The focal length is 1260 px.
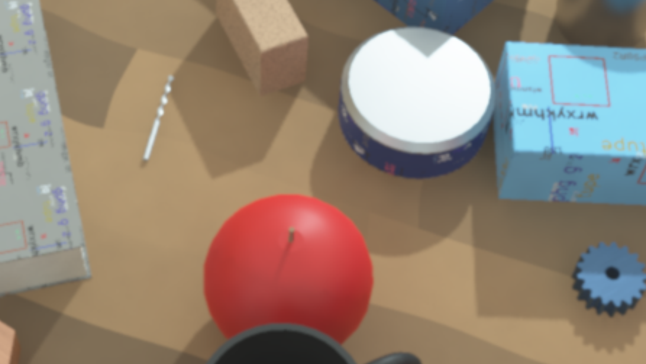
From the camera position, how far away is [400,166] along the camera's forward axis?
2.236ft

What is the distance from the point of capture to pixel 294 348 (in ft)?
1.829

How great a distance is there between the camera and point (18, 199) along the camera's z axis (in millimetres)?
636

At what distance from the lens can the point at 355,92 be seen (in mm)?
682

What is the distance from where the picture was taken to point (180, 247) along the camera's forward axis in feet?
2.185

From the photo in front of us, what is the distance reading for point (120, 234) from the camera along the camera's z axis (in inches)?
26.31

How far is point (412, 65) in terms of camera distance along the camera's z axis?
0.693 meters

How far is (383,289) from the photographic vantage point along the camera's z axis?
25.95 inches

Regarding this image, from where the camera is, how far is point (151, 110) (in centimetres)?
71.0
